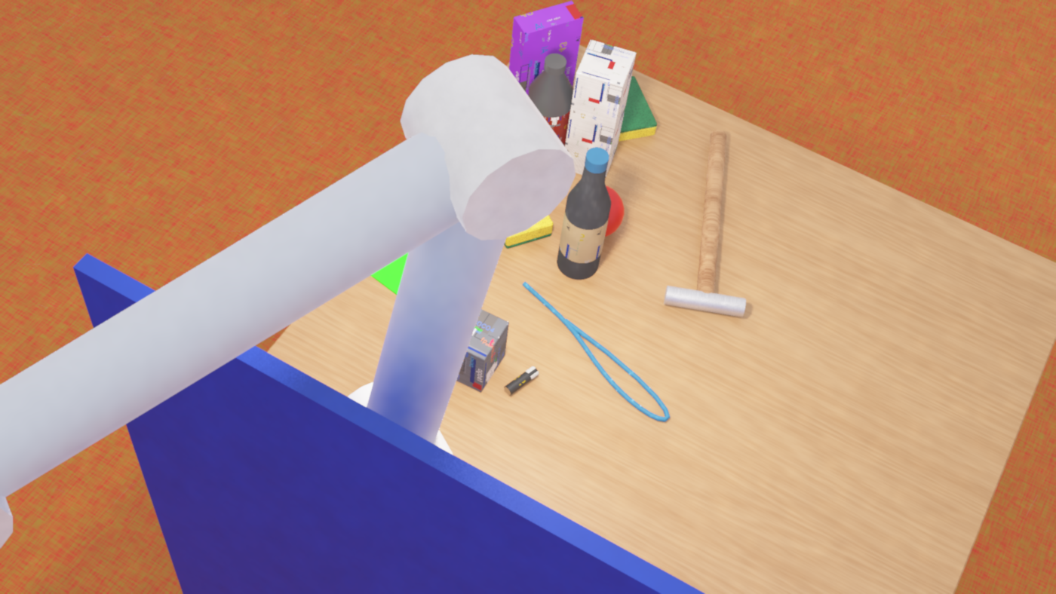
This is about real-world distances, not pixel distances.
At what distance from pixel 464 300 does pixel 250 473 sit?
1.140 feet

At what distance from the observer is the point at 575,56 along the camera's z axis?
199.4 cm

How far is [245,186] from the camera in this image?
2.812 meters

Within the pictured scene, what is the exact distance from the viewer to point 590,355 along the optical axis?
1.802 m

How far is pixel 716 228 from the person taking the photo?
6.316ft

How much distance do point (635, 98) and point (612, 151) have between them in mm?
135

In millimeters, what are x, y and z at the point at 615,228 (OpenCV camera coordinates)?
(124, -97, 1896)

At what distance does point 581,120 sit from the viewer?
190.1 cm

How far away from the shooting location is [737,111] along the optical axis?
3.051 m

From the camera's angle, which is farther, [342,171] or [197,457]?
[342,171]

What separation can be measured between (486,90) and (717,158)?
92.4cm

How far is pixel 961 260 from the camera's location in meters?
1.957

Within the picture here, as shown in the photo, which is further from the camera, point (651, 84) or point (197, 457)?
point (651, 84)

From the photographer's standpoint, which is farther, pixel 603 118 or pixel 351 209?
pixel 603 118

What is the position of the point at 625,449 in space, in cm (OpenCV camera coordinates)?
(12.7, 19.8, 173.1)

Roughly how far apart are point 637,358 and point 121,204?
139.4 cm

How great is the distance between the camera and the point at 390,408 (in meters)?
1.403
